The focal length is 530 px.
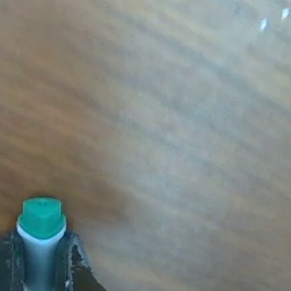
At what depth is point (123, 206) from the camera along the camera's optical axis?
149 mm

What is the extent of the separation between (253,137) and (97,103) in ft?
0.141

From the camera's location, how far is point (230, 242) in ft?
0.527

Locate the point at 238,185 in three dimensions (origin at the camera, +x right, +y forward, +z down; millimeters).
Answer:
(25, 154, 11)

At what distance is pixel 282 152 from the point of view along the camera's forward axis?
0.500 ft

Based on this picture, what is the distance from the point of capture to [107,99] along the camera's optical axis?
5.39 inches

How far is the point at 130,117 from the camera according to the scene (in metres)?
0.140

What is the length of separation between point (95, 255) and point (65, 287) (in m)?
0.052

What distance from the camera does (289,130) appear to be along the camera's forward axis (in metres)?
0.151

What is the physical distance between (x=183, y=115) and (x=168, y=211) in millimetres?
28

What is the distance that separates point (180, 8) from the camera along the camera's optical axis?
0.133 metres

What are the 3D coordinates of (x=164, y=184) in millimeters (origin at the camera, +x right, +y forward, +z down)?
(5, 149, 11)

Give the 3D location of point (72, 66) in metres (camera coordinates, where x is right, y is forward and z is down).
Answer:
(-0.018, 0.132, -0.019)

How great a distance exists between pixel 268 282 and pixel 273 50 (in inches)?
2.78

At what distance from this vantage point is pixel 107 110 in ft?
0.453

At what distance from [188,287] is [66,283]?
2.73 inches

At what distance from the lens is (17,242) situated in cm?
12.9
